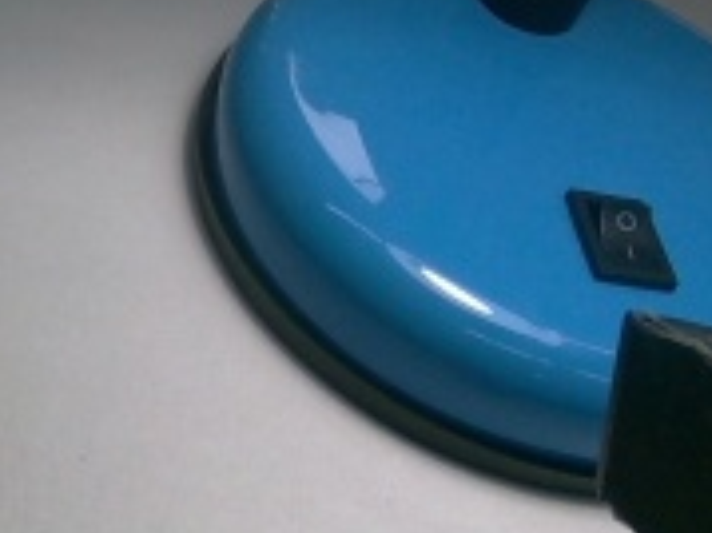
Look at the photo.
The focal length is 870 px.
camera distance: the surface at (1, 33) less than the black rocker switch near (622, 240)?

No

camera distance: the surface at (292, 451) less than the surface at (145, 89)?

Yes

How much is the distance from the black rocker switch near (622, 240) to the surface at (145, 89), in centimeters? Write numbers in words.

Ten centimetres

